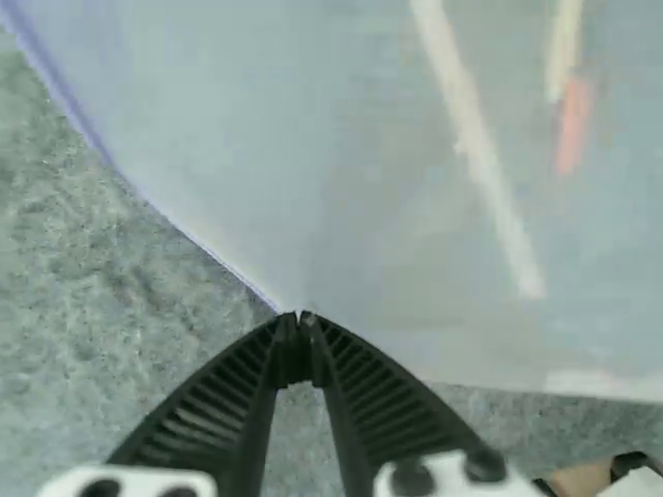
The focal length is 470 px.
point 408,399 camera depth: 9.4 cm
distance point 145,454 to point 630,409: 22.3 cm
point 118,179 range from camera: 17.0 cm
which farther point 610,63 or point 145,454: point 610,63
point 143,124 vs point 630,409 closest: point 143,124
